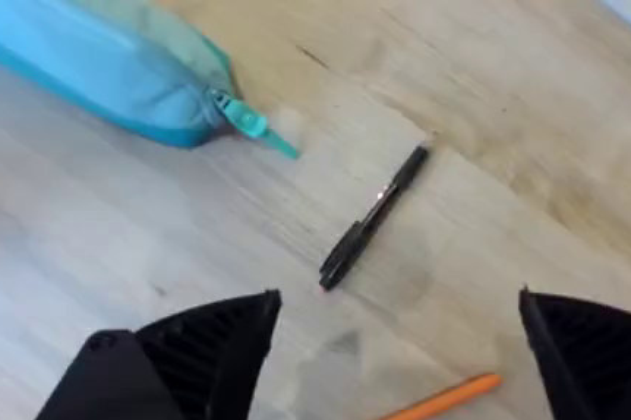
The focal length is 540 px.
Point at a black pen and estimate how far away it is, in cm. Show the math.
Pixel: (376, 218)
Endpoints: (321, 285), (425, 143)
Apparent span = √((425 − 321)² + (285 − 143)²) = 176 px
Physical span ≈ 13.0 cm
Depth = focal length × physical span ÷ apparent span = 540 × 13.0 ÷ 176 = 39.9 cm
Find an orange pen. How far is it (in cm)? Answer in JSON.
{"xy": [419, 414], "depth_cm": 37.0}
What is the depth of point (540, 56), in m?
0.426
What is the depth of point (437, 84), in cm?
41.8
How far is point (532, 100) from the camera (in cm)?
42.0
